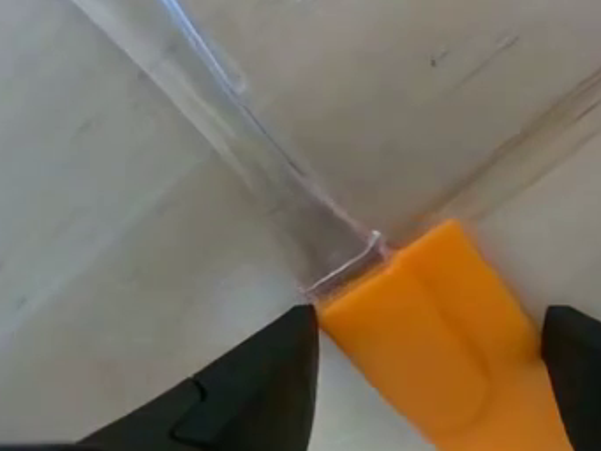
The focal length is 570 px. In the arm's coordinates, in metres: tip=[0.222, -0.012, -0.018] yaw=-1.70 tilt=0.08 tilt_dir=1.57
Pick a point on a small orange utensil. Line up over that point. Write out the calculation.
Small orange utensil: at (459, 358)
Spot straight below the gripper: (436, 330)
Offset right in the picture ≈ 0.004 m
Offset up in the picture ≈ 0.002 m
Picture right, in the arm's axes = (cos(yaw), sin(yaw)) = (cos(-1.70), sin(-1.70)) = (-0.129, -0.992)
Picture up, in the arm's axes = (-sin(yaw), cos(yaw)) = (0.992, -0.129)
Move = offset right × picture right + offset up × picture up = 0.004 × (-0.129, -0.992) + 0.002 × (0.992, -0.129) = (0.001, -0.004) m
Target = tip + move = (0.222, -0.012) + (0.001, -0.004) = (0.223, -0.016) m
Length of the move = √(0.001² + (-0.004)²) = 0.004 m
Lined up to begin with (within 0.02 m)? 0.004 < 0.02, so yes
